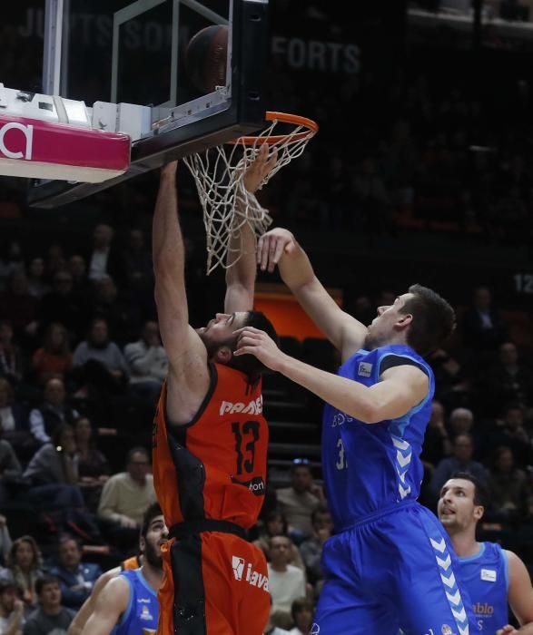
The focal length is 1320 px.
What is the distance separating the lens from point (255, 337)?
17.2 feet

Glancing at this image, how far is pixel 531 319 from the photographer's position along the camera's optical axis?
61.7 feet

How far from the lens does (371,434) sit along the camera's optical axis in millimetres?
5723

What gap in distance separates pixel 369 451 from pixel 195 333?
910 millimetres

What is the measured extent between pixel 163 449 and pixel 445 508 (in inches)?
86.9

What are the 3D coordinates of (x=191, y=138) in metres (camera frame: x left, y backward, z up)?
(0.29, -4.98, 0.68)

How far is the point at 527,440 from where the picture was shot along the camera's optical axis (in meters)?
14.0

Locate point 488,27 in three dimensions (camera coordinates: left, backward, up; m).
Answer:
(-3.68, -21.80, 4.80)

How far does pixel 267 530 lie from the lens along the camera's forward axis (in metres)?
11.2

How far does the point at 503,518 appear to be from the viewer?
1271 centimetres

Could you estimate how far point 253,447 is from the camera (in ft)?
19.0

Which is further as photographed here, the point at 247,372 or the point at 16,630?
the point at 16,630

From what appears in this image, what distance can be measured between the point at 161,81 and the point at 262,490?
1826mm

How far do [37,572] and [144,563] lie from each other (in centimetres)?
349

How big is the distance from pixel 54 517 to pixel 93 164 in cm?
655

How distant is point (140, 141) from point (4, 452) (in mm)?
6500

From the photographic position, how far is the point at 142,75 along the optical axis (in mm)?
5449

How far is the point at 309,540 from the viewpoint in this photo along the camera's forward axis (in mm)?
11727

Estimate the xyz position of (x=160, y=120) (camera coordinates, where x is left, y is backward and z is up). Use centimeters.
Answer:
(42, -523, 79)

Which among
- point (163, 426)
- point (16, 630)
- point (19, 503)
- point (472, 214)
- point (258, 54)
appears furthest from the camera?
point (472, 214)

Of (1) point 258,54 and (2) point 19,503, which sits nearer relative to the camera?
(1) point 258,54

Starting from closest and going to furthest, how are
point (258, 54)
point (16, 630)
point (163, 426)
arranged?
point (258, 54) → point (163, 426) → point (16, 630)

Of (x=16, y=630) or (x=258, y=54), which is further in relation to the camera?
(x=16, y=630)
